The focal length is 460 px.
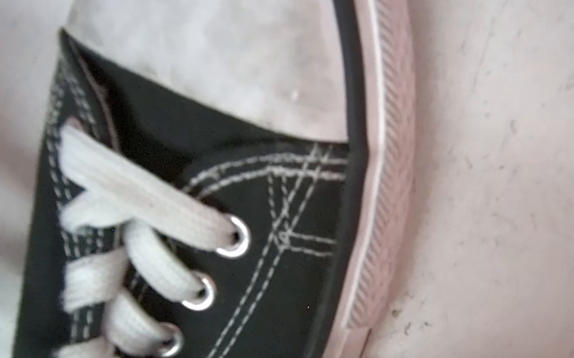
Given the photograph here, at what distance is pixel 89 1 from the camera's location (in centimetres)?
10.6

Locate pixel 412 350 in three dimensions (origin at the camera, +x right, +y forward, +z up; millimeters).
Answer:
(33, 111, -42)

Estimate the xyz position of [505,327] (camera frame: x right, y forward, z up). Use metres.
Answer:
(0.053, 0.102, -0.034)

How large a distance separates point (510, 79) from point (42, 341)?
0.123m

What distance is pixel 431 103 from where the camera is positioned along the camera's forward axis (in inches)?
4.41

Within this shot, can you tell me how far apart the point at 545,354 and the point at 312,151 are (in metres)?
0.072

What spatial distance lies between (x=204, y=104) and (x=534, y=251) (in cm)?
8.0

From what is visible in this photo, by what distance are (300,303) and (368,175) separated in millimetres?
29

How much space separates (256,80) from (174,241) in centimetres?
3.7

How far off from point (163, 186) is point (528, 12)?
8.8 cm

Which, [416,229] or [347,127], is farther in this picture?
[416,229]

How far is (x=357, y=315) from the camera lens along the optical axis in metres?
0.100

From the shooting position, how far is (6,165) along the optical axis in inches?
6.59

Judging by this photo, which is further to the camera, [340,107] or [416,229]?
[416,229]

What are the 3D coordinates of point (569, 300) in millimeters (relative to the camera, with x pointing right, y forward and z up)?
(66, 96, -26)

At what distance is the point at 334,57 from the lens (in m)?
0.089

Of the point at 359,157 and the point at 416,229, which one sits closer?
the point at 359,157

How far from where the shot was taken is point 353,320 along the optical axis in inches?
3.92

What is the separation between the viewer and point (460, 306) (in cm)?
10.7

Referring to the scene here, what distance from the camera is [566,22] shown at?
0.332 feet

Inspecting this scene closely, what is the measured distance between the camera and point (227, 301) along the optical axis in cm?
10.2
